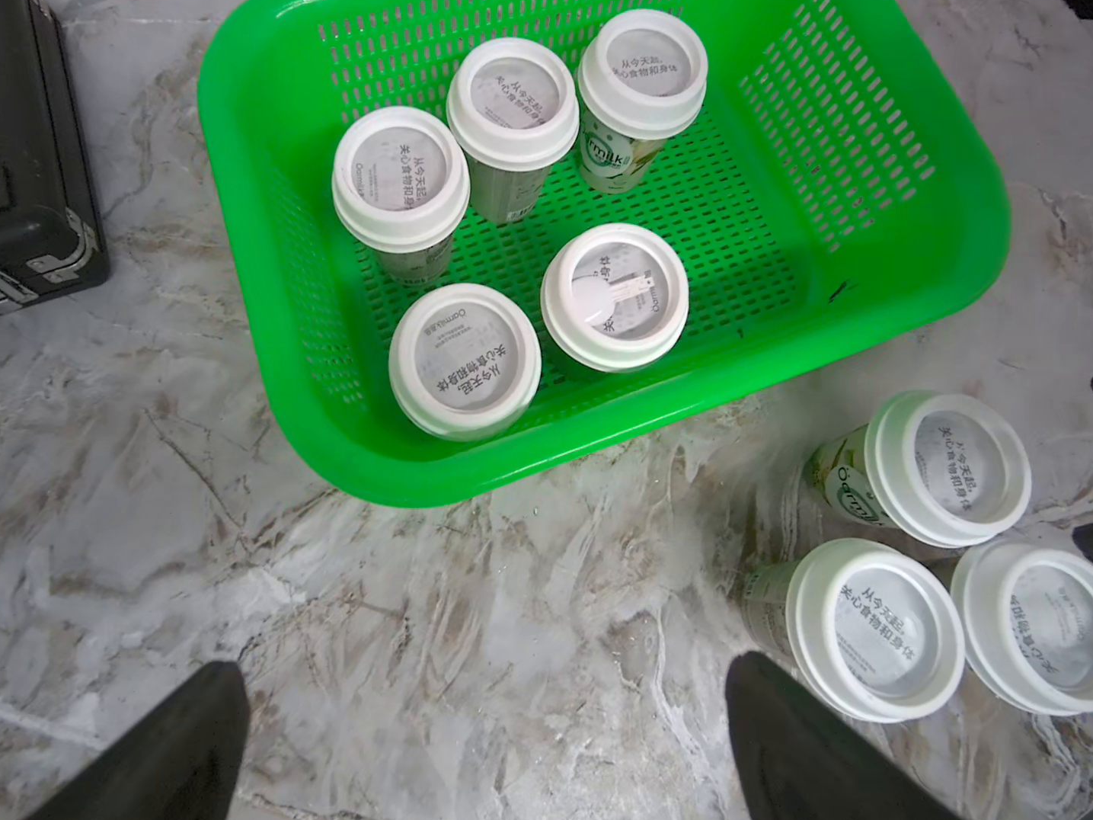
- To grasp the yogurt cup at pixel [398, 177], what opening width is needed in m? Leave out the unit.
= 0.066
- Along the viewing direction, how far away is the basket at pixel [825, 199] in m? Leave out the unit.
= 0.324
